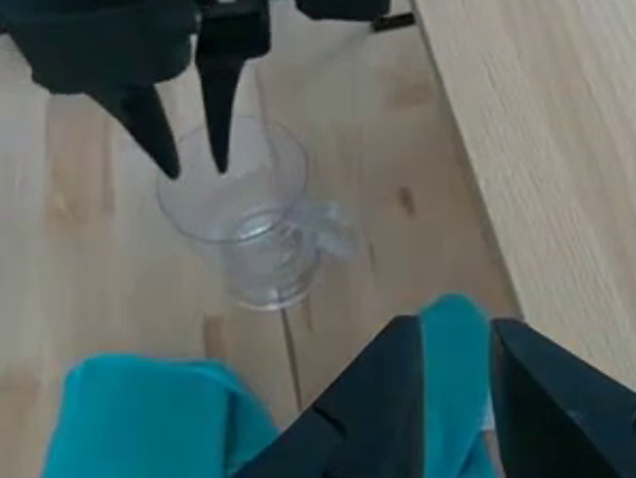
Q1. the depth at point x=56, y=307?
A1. 412 millimetres

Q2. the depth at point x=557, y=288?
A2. 215 millimetres

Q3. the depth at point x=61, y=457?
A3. 357 millimetres

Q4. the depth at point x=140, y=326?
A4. 397 millimetres

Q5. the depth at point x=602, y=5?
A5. 268 millimetres

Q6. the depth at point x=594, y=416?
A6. 71 millimetres

